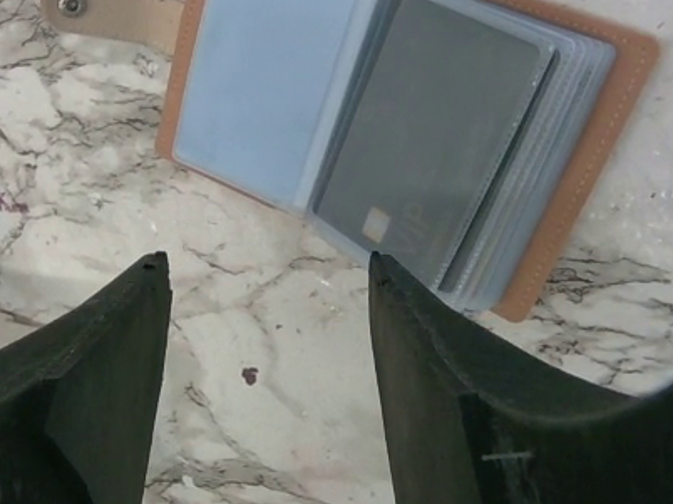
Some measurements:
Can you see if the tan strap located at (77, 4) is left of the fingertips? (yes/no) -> Yes
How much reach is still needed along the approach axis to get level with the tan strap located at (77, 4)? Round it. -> Around 5 inches to go.
